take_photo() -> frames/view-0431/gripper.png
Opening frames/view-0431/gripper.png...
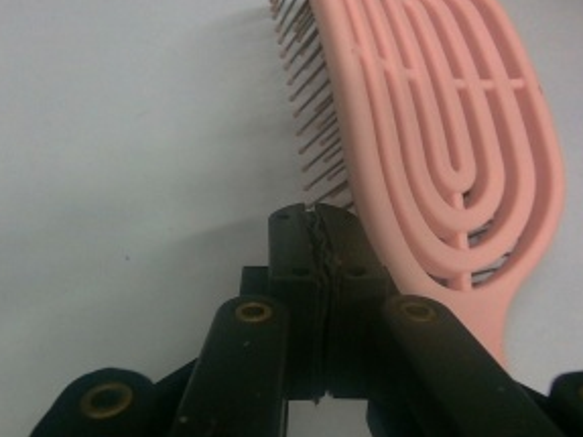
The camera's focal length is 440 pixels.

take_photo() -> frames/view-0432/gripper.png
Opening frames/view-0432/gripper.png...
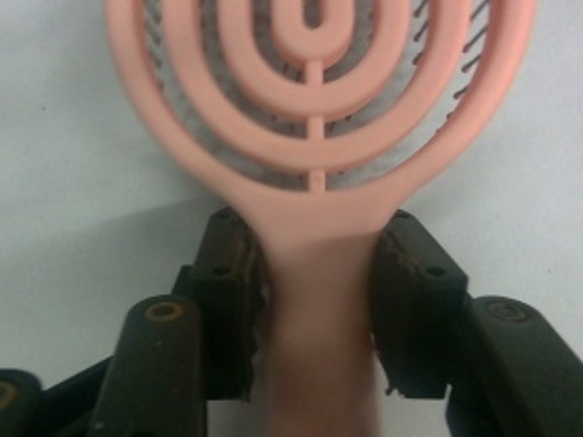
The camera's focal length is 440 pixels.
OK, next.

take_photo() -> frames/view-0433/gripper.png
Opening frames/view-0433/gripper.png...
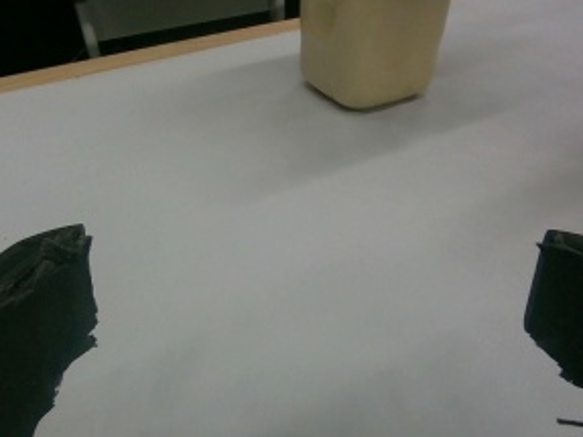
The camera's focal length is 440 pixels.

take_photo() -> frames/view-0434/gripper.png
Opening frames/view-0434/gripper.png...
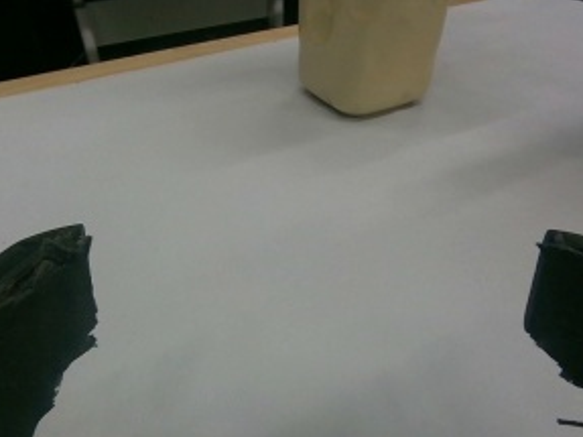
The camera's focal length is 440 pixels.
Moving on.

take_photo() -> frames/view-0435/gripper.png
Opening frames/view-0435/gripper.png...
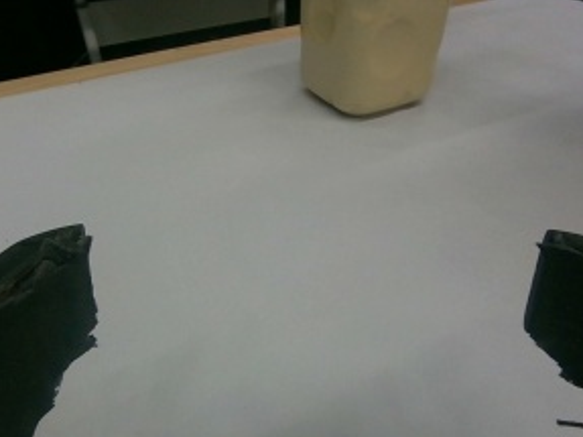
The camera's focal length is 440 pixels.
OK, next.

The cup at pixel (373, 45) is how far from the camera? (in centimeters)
28.9

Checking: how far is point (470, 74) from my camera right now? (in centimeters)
39.4

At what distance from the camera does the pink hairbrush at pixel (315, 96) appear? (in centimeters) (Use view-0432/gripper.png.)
7.5

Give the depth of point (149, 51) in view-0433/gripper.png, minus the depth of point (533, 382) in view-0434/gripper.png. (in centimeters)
30.8

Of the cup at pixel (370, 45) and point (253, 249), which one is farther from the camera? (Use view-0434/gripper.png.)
cup at pixel (370, 45)

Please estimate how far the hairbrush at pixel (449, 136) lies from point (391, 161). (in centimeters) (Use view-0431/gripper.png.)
1.7

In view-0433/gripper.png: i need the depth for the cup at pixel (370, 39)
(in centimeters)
28.7

